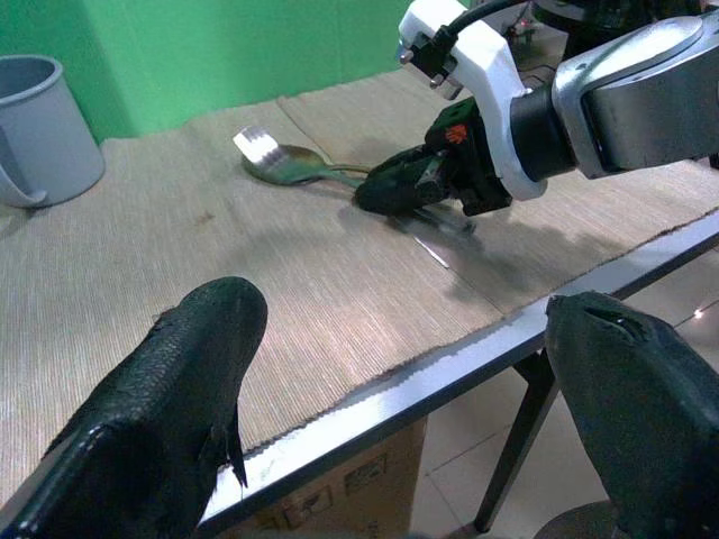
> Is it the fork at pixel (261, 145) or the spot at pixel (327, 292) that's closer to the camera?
The spot at pixel (327, 292).
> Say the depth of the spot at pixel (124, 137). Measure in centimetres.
40.3 cm.
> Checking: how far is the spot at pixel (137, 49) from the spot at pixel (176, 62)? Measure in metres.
0.031 m.
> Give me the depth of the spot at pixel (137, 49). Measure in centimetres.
36.8 cm.
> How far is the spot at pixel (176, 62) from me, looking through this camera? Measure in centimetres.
38.8 cm.
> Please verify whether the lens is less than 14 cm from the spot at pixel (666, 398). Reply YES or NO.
YES.
